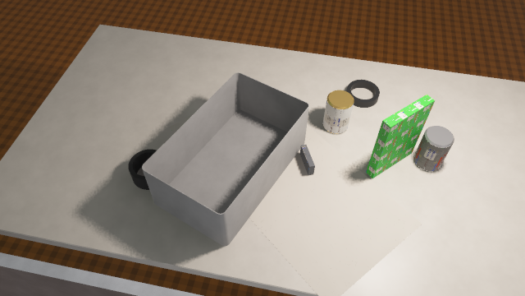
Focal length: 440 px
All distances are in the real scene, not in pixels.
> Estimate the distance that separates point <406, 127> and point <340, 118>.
20 cm
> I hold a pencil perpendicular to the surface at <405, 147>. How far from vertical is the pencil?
90 deg
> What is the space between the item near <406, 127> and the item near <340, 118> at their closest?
14 cm
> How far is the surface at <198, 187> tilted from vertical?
90 deg
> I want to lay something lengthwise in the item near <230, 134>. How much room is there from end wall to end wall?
39 cm
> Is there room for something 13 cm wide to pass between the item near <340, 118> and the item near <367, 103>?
No
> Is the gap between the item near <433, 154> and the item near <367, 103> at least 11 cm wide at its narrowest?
Yes
